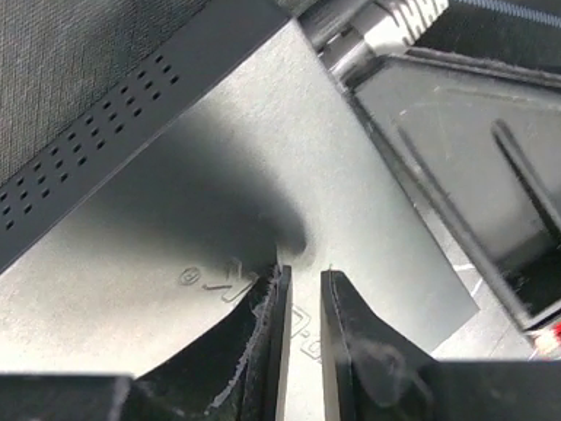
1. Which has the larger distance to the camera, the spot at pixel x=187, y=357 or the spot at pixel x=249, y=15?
The spot at pixel x=249, y=15 lies farther out.
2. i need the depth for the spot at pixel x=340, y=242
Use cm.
Maybe 15.1 centimeters.
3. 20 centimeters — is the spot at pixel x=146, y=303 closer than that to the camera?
yes
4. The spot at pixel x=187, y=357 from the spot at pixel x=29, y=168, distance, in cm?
Looks like 6.4 centimeters.
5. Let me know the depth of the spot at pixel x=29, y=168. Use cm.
The camera is 12.6 centimeters from the spot at pixel x=29, y=168.
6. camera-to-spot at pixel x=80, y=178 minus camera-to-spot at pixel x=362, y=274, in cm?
Approximately -5.1 centimeters.
